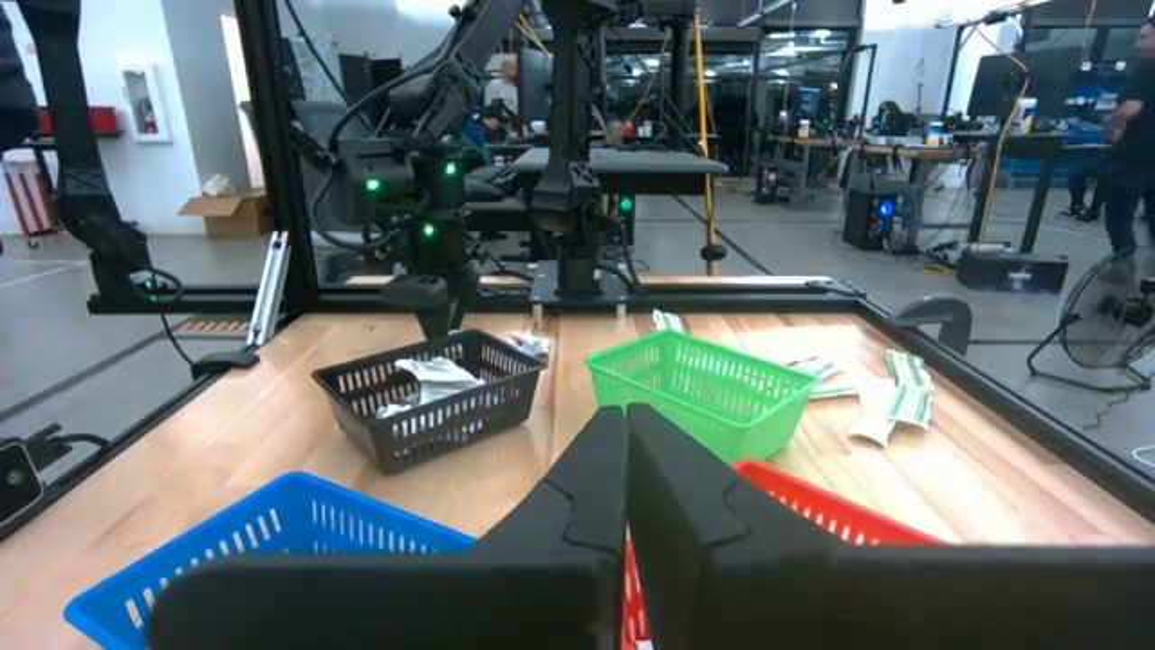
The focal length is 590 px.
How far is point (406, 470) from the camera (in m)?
0.430
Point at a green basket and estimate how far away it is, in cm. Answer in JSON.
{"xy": [728, 394], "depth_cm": 50.8}
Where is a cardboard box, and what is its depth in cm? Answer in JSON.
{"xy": [235, 213], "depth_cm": 399.8}
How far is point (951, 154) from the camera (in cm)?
338.0
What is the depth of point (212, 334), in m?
0.754
